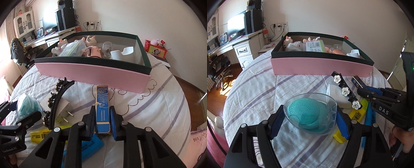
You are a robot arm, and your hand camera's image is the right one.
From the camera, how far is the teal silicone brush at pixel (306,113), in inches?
3.5
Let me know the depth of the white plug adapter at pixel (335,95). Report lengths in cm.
12.8
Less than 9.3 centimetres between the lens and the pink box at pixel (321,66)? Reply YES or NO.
NO
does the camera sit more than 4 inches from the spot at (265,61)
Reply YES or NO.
YES
